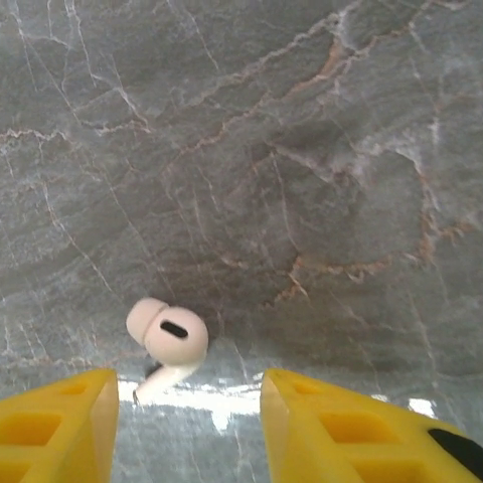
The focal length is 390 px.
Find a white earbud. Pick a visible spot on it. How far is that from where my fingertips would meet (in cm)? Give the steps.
Where the fingertips would meet: pixel (189, 386), depth ~ 9.3 cm
White earbud: pixel (168, 342), depth ~ 9.7 cm
Forward = object depth - fingertip depth = 9.7 - 9.3 = 0.4 cm
Right of the fingertips ~ -0.5 cm
Down from the fingertips ~ -0.9 cm
Total distance = sqrt(forward**2 + right**2 + down**2) = sqrt(0.4**2 + (-0.5)**2 + (-0.9)**2) = 1.1 cm
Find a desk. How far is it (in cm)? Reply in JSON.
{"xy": [265, 152], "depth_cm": 9.7}
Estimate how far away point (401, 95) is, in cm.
8.8
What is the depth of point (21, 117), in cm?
11.2
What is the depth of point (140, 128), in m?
0.10
